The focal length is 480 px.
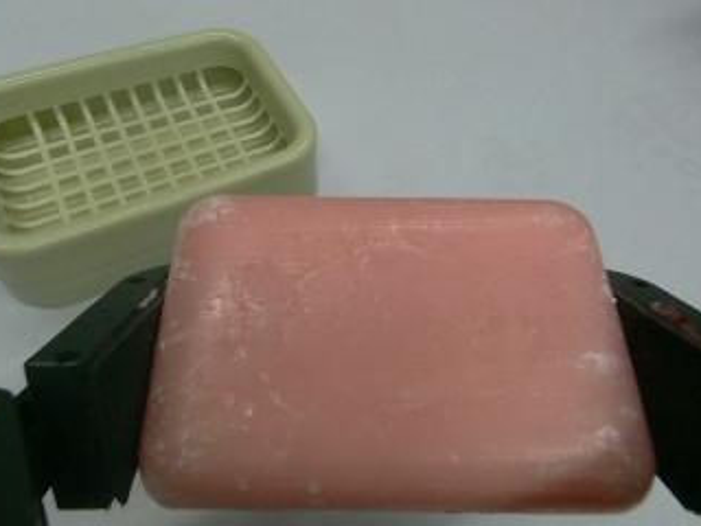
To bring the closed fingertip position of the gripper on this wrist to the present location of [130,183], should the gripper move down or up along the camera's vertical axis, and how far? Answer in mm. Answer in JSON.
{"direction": "up", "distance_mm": 38}

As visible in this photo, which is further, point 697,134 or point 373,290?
point 697,134

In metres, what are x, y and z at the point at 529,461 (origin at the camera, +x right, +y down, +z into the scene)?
(0.024, 0.027, 0.065)

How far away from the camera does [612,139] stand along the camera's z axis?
9.64 inches

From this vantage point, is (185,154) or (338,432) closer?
(338,432)

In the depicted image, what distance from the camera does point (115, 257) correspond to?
157mm

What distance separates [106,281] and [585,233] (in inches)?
5.90

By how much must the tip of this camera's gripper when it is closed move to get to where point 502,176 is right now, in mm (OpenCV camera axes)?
(65, -47, 108)

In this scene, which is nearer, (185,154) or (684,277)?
(185,154)

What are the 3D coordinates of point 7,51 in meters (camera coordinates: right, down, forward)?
(-0.168, -0.104, 0.225)

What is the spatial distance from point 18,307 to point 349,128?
6.09 inches

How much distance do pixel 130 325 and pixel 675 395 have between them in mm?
82

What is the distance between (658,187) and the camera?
23.1 centimetres

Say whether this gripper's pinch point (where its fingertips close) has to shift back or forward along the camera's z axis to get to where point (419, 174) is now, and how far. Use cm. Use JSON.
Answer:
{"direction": "forward", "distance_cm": 10.2}

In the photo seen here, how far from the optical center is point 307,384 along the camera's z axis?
68mm

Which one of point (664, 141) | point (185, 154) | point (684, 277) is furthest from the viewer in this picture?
point (664, 141)

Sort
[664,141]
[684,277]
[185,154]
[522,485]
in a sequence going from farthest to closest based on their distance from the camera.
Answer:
[664,141]
[684,277]
[185,154]
[522,485]

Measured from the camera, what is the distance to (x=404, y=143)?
0.224 metres

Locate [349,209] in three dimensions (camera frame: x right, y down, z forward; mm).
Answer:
(0, -9, 82)

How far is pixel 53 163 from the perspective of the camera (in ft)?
0.570

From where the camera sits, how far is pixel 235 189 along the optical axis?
16.3cm

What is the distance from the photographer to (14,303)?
16.1 cm

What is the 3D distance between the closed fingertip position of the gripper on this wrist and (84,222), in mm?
95

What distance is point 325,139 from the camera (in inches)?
8.67

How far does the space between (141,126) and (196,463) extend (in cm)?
16.6

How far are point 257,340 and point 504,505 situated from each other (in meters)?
0.041
